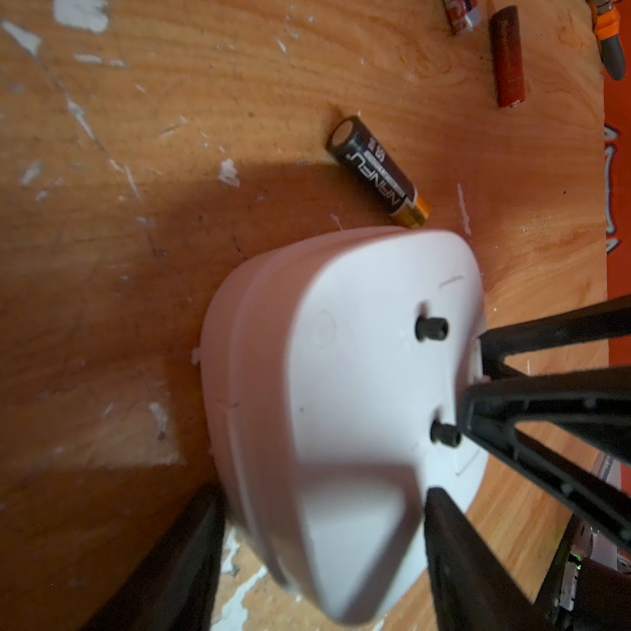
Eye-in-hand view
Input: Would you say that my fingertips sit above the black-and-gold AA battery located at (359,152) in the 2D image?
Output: No.
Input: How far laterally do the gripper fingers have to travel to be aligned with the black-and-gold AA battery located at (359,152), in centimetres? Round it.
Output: Right 1 cm.
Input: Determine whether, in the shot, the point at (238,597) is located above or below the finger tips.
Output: Below.
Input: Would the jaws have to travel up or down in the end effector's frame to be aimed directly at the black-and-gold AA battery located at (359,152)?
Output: Up.
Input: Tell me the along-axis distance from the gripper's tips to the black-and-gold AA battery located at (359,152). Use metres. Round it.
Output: 0.06 m.
